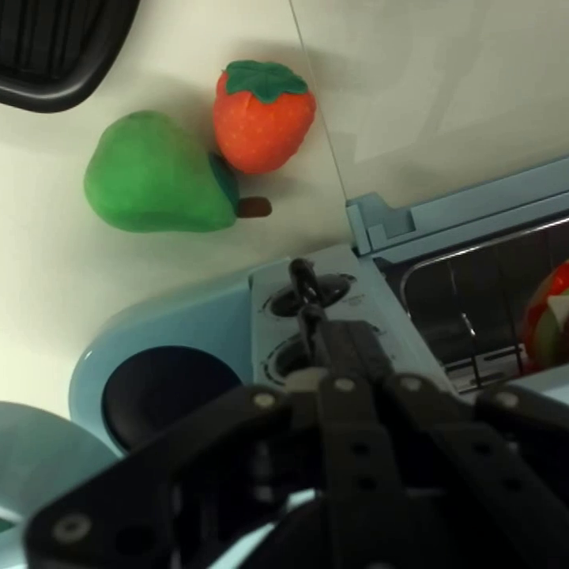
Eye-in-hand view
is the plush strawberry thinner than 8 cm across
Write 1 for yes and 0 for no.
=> 1
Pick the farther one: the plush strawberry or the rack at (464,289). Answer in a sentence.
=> Out of the plush strawberry and the rack at (464,289), the one further from the camera is the rack.
